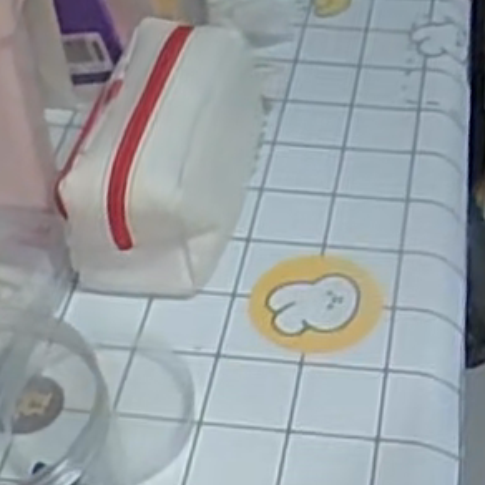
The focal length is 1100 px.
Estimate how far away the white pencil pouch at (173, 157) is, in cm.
70.4
